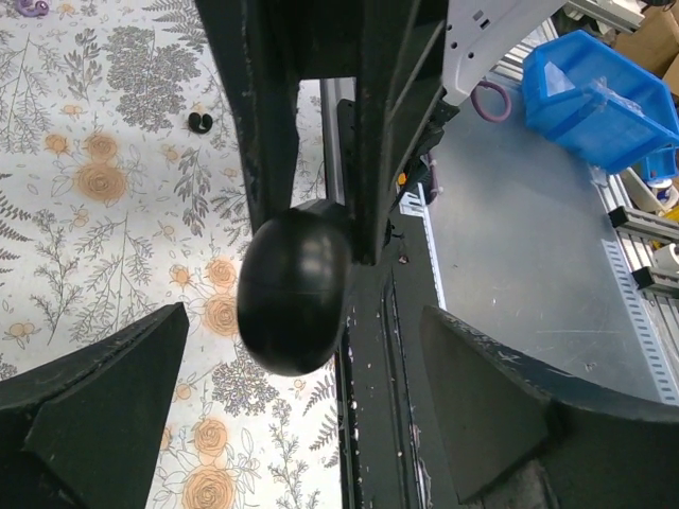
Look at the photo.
Input: The spot at pixel 239,106 — depth in cm? Tell me briefly.
Output: Looks like 11.9 cm.
Input: the depth at the spot at pixel 84,478 in cm? Answer in a sentence.
Output: The depth is 7.8 cm.
Input: What's the range from the camera to the spot at pixel 535,329 in cm? Answer in a sentence.
Output: Its depth is about 58.0 cm.
Input: In this picture, how far from the camera is the spot at pixel 141,140 in cm? Tell me briefly.
Output: About 45.3 cm.
Input: How far does the spot at pixel 112,434 lie from the point of view of this shot in cm? Answer in a sentence.
Output: It's roughly 9.0 cm from the lens.
Input: How far away from the viewer does the spot at pixel 103,487 sit in cm? Tell me briefly.
Output: Roughly 8.6 cm.
Input: the depth at the spot at pixel 306,490 in cm? Answer in a sentence.
Output: That's 37.3 cm.
